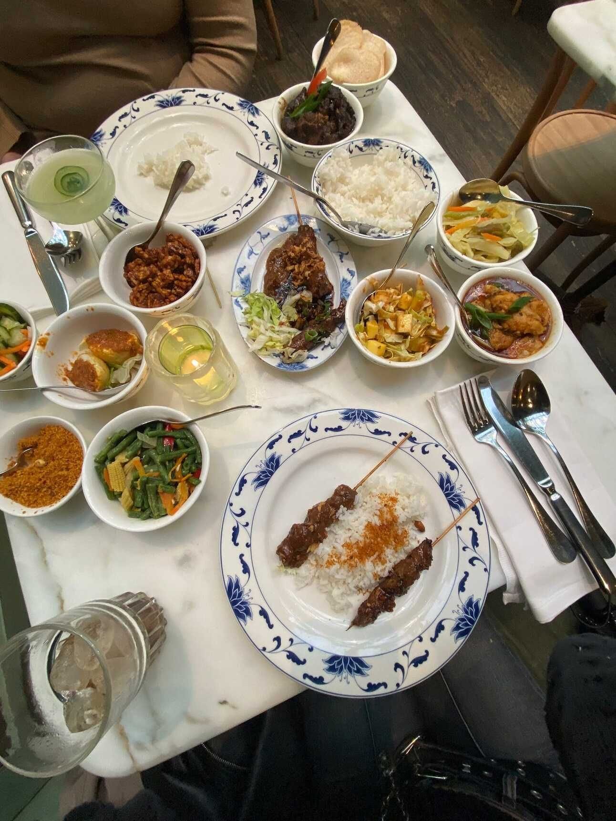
Judging by the image, how wide do you think the bowl of green beans and baby corn seen at <145, 468> is?
a. 267 millimeters
b. 580 millimeters
c. 123 millimeters
d. 1261 millimeters
c
Judging by the image, how wide do you think the blue and white rimmed dinner plate seen at <306, 608> is?
a. 259 millimeters
b. 168 millimeters
a
Judging by the image, how wide do you think the white ceramic bowl seen at <116, 508> is?
a. 51 millimeters
b. 118 millimeters
c. 77 millimeters
d. 33 millimeters
b
How long does the metal serving spoon seen at <317, 197> measure from end to end?
a. 92 millimeters
b. 354 millimeters
c. 47 millimeters
d. 180 millimeters
d
